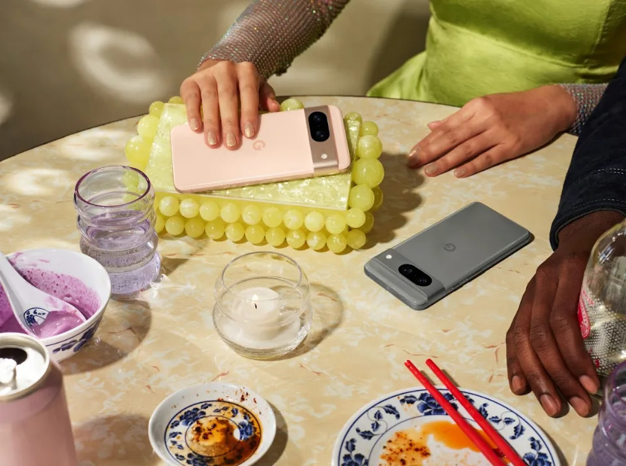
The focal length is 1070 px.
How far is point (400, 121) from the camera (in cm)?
105.8
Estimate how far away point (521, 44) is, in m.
1.173
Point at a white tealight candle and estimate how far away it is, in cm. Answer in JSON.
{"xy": [259, 313], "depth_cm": 78.8}
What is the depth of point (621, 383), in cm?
68.2
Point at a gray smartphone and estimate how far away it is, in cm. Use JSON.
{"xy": [446, 254], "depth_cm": 86.5}
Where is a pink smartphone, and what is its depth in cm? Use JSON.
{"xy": [264, 152], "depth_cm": 88.3}
